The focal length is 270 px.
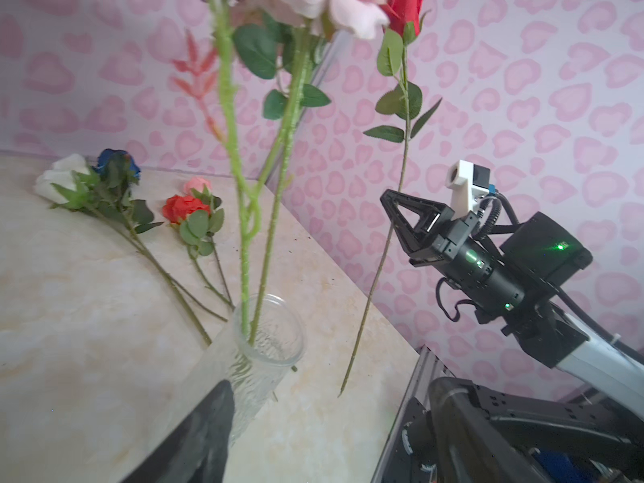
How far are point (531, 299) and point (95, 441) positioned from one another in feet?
1.603

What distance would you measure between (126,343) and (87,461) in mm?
116

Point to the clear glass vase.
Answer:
[266,347]

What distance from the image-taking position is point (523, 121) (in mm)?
606

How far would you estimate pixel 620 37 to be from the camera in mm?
516

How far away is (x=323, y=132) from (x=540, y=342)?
0.743 m

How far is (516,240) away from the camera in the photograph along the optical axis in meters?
0.317

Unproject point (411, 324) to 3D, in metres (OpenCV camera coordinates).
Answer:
(0.265, 0.228, 0.788)

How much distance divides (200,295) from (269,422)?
214mm

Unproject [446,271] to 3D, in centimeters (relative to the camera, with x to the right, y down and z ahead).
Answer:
(15.7, 3.6, 33.4)

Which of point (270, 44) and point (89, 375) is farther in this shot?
point (89, 375)

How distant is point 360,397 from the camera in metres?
0.496

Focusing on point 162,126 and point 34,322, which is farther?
point 162,126

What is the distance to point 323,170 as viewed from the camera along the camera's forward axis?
87.3 cm

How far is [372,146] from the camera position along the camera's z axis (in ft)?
2.581

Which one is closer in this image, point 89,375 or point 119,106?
point 89,375

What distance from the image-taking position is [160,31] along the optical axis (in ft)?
1.662

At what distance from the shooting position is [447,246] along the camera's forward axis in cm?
30.0
